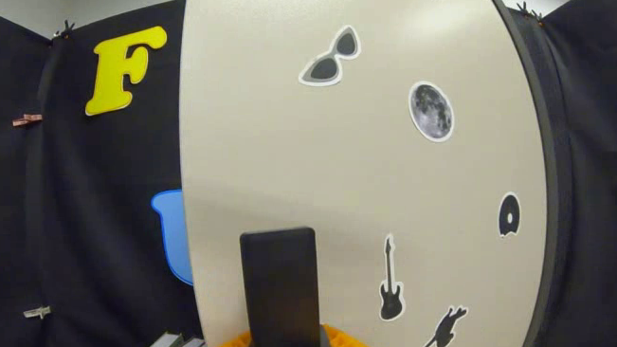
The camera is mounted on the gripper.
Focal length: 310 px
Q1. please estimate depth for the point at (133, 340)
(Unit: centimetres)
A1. 71.3 cm

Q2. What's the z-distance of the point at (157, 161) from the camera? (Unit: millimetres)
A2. 769 mm

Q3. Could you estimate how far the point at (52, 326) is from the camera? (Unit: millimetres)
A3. 649 mm

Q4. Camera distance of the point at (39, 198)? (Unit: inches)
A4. 28.6 in

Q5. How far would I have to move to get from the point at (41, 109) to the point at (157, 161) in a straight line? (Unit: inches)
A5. 22.4 in

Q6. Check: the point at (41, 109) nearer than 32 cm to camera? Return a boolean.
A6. False

